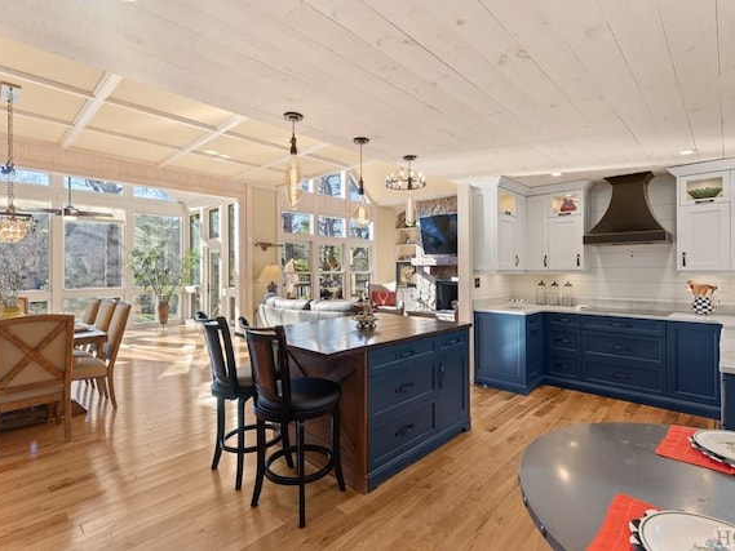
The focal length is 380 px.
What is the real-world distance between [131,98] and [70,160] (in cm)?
222

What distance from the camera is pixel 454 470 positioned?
260 cm

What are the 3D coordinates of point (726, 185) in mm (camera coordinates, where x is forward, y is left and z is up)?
(3488, -3420, 860)

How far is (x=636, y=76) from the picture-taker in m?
2.00

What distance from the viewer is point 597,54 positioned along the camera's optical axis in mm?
1800

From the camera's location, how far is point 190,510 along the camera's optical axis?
221cm

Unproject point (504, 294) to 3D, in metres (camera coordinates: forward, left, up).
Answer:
(5.12, -1.87, -0.26)

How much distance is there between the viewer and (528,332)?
13.7ft

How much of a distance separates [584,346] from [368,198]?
647 cm

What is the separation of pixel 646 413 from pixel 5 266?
9500mm

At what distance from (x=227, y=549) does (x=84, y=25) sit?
96.8 inches

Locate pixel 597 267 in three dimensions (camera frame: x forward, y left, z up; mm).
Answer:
(4619, -2856, 96)

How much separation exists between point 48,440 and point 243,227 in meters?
4.82

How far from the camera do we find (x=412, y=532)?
199 cm

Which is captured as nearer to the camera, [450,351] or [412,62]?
[412,62]

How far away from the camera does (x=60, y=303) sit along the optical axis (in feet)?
24.0

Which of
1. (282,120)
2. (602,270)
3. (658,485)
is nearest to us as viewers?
(658,485)

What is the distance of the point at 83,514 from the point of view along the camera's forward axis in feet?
7.23

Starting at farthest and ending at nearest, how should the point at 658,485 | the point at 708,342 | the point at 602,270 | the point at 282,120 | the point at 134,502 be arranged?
the point at 602,270, the point at 708,342, the point at 282,120, the point at 134,502, the point at 658,485

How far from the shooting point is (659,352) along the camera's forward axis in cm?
366

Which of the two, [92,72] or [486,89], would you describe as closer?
[486,89]

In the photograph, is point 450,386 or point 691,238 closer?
point 450,386

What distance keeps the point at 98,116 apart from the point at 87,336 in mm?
2469
